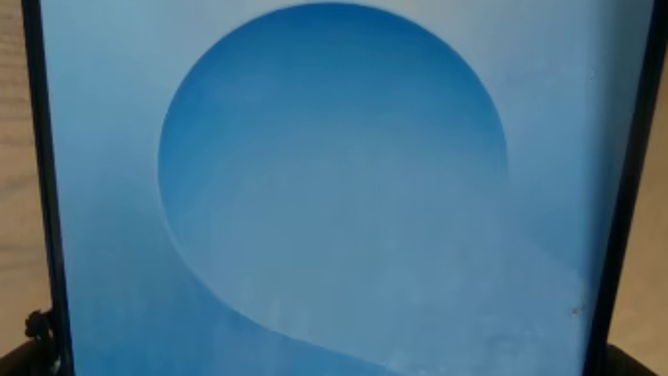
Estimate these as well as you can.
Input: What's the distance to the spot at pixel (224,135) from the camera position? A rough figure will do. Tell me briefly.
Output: From the viewpoint of this photo, the spot at pixel (224,135) is 8 centimeters away.
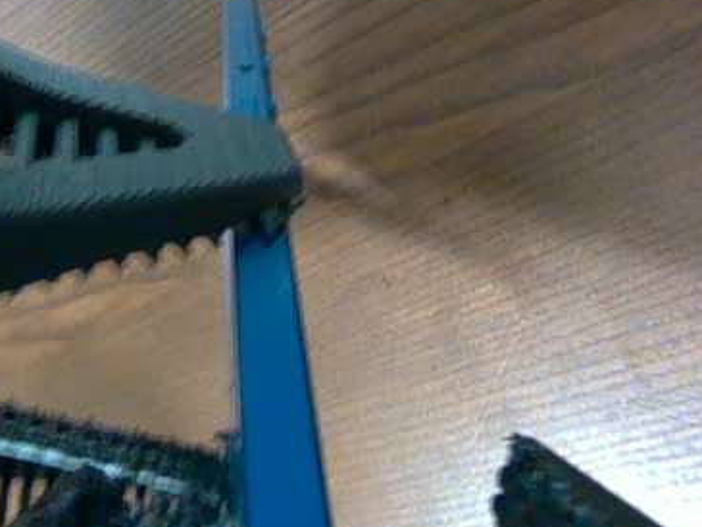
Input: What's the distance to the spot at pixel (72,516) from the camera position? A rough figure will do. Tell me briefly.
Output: From the viewpoint of this photo, the spot at pixel (72,516) is 7 centimeters away.
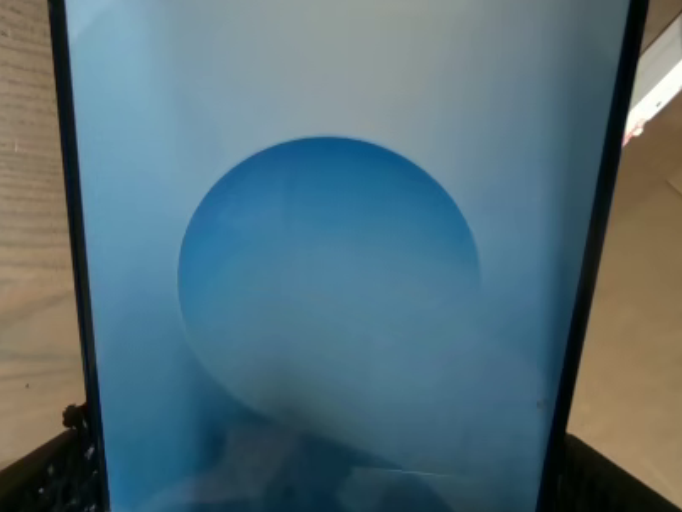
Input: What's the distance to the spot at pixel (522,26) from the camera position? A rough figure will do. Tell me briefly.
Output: From the viewpoint of this photo, the spot at pixel (522,26) is 7 centimeters away.
